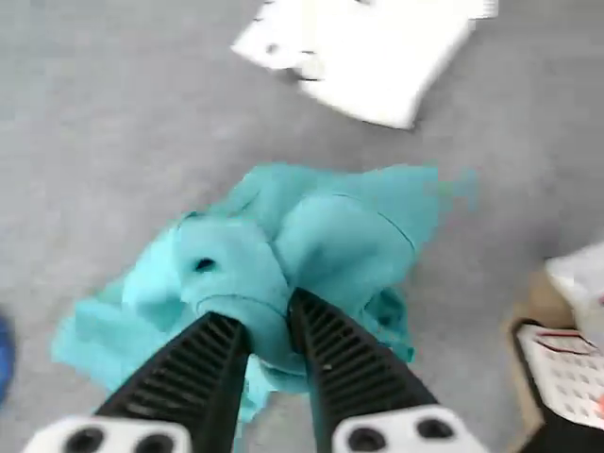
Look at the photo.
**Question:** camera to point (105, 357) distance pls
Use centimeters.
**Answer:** 27.1

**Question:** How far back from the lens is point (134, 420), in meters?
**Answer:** 0.077

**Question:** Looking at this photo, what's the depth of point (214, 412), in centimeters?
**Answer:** 8.2

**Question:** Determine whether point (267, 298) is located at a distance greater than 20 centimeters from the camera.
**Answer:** no

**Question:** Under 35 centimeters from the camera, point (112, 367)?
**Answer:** yes

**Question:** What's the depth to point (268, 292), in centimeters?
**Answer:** 12.5

